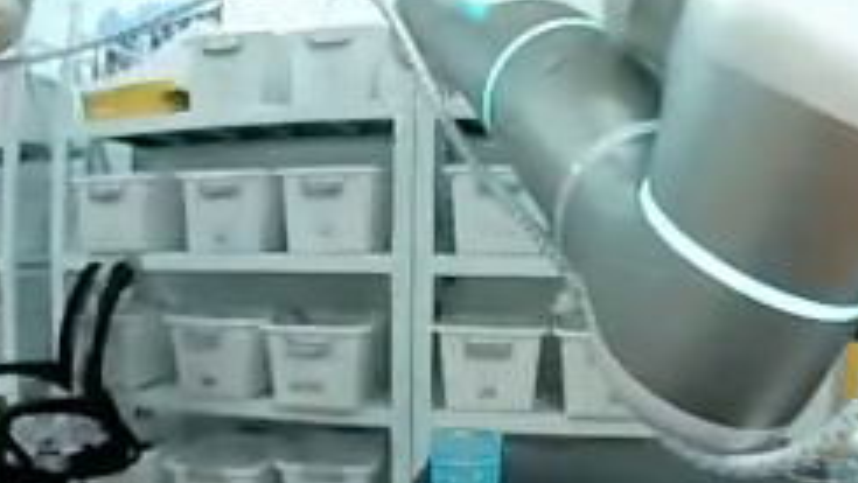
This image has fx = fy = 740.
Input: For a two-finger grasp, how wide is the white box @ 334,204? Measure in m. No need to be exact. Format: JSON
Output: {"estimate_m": 0.3}
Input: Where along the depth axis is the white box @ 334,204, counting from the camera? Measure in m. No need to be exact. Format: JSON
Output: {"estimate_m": 2.0}
